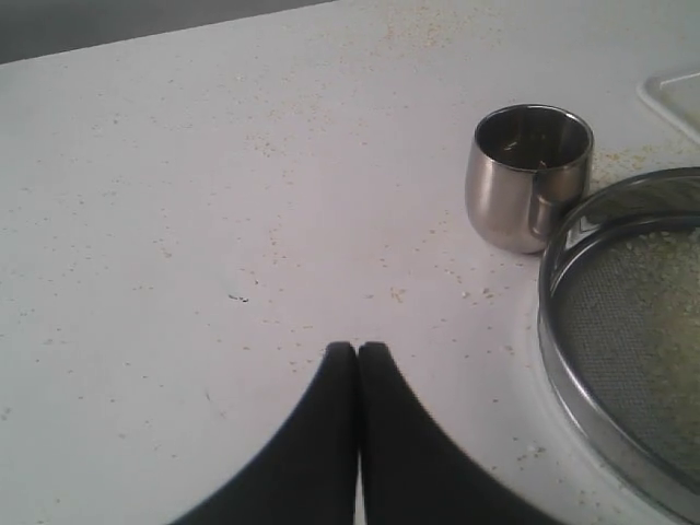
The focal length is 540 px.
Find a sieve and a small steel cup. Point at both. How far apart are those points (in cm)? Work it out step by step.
Sieve: at (618, 325), depth ≈ 31.4 cm
Small steel cup: at (528, 172), depth ≈ 30.6 cm
Offset in the image plane ≈ 10.3 cm
Depth offset = 31.4 - 30.6 = 0.8 cm
Straight-line distance = sqrt(offset in the image plane^2 + depth offset^2) = sqrt(10.3^2 + 0.8^2) = 10.3 cm
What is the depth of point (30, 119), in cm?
57.9
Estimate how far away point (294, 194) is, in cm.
44.0
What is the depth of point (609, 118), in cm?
45.4
